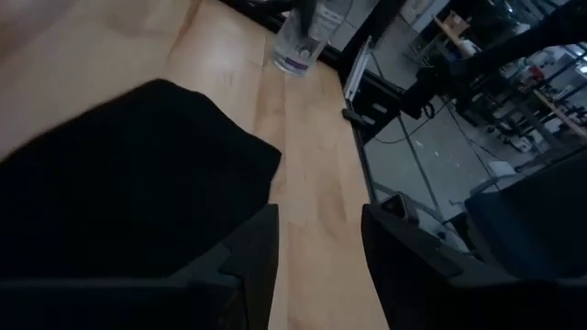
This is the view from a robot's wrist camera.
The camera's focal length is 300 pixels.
Q1. left or right for the black garment seen at x=120, y=184
A: right B: left
A1. B

Q2. Along the approach direction, how far is the black garment seen at x=120, y=184 past the fingertips?
A: 6.4 cm B: 13.9 cm
A2. B

